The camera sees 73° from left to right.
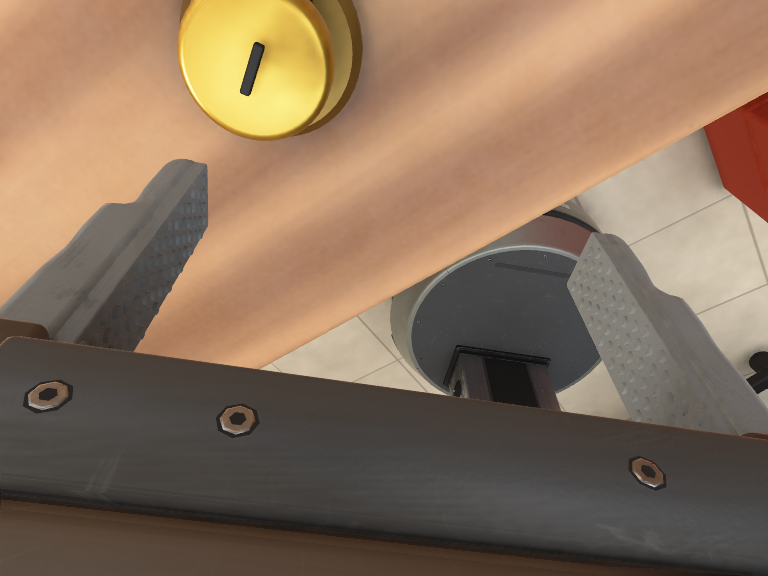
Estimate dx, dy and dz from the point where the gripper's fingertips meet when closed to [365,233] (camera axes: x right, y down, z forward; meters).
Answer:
(-0.015, -0.013, 0.139)

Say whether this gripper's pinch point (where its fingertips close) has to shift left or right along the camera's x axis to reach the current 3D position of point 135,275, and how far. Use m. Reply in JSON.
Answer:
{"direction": "left", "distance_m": 0.054}

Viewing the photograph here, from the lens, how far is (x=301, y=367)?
159.9 centimetres

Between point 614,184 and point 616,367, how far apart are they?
124.3 cm

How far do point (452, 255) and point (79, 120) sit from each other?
0.674ft

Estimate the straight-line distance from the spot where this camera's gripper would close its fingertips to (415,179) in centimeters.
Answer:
12.6

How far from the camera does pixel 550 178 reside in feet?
0.885

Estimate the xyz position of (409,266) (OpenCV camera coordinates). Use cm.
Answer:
(1.5, -1.3, 30.3)

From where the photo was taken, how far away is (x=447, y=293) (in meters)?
1.112

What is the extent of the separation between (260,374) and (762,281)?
1687 millimetres

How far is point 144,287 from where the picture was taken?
0.106 meters

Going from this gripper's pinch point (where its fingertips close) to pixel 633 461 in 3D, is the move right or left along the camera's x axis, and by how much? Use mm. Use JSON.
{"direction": "right", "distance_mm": 27}

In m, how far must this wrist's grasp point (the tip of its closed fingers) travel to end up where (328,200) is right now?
0.135

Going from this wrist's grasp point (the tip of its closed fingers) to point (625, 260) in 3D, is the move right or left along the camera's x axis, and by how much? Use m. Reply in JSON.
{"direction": "right", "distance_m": 0.060}

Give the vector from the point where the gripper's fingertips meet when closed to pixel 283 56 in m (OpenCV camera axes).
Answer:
(-0.043, -0.070, 0.044)

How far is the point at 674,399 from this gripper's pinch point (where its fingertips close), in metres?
0.082

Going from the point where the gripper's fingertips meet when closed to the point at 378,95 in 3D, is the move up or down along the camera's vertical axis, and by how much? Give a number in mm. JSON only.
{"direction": "up", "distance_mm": 74}

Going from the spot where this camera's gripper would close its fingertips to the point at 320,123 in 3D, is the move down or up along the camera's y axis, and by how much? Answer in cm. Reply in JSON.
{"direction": "up", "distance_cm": 6.1}

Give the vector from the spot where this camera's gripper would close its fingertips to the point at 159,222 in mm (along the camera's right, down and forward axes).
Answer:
(-54, 3, -39)

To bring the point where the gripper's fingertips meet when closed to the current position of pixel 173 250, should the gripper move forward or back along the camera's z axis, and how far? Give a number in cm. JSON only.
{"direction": "back", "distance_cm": 3.0}
